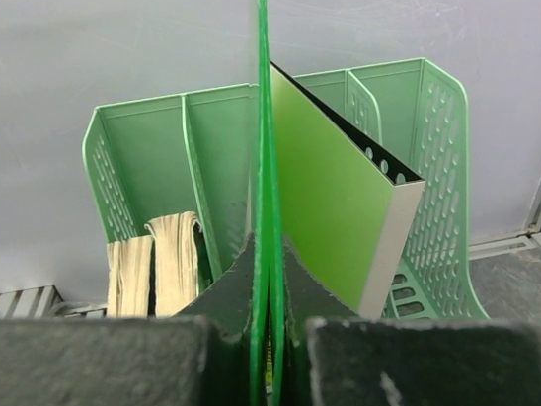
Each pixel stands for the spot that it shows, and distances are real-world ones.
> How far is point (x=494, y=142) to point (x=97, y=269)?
56.1 centimetres.
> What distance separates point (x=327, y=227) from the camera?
26.7 centimetres.
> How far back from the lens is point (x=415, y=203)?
20.8 centimetres.
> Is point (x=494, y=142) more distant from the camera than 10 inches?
Yes.
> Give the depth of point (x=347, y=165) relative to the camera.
23.5 centimetres.
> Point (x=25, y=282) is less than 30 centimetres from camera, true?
No.
